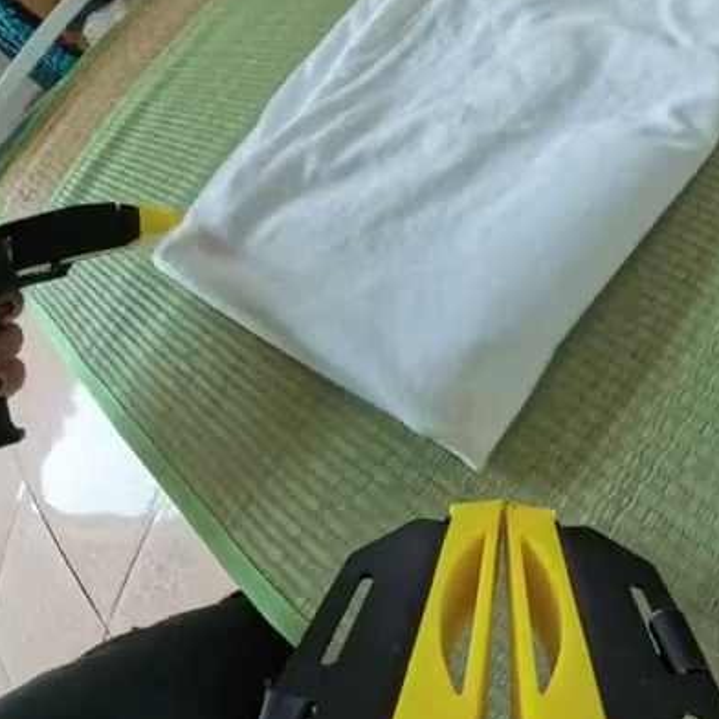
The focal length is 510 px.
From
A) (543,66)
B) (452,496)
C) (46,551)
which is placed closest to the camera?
(452,496)

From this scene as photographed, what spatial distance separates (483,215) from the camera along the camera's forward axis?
0.861 feet

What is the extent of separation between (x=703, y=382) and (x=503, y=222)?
0.407 ft

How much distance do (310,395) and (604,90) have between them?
23.8 cm

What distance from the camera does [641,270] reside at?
0.228 meters

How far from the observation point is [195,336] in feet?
1.145

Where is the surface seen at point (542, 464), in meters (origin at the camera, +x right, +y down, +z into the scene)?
(0.080, 0.045, 0.213)

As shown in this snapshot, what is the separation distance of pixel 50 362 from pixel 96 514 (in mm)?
638

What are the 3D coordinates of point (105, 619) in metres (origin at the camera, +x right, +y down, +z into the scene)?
(-0.703, 0.607, 1.181)

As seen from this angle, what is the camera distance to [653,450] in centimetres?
19.4

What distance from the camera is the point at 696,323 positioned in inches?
8.11

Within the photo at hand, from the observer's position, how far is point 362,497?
0.247 m

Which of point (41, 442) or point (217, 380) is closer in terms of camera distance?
point (217, 380)

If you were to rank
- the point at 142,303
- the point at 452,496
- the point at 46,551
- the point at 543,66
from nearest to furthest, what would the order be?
the point at 452,496 → the point at 543,66 → the point at 142,303 → the point at 46,551

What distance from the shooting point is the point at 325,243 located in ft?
0.990

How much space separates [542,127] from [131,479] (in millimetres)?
1261

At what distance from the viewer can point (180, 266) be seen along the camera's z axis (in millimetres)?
363

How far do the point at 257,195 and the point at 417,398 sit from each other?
0.616ft

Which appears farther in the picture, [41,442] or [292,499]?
[41,442]

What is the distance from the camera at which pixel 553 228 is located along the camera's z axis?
0.240 meters

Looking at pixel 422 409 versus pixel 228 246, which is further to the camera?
pixel 228 246

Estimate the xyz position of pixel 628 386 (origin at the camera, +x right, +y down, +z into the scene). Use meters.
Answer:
(0.118, 0.007, 0.209)

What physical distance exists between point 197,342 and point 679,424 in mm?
290
